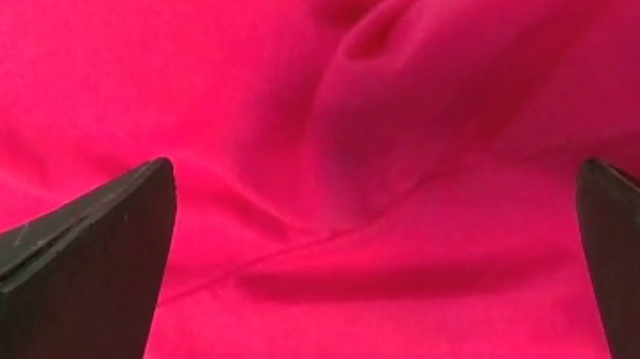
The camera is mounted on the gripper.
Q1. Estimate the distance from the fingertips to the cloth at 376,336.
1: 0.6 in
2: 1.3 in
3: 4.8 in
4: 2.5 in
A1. 4

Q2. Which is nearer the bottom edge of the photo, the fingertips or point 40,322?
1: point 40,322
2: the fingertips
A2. 1

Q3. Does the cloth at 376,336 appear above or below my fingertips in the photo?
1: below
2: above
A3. 1

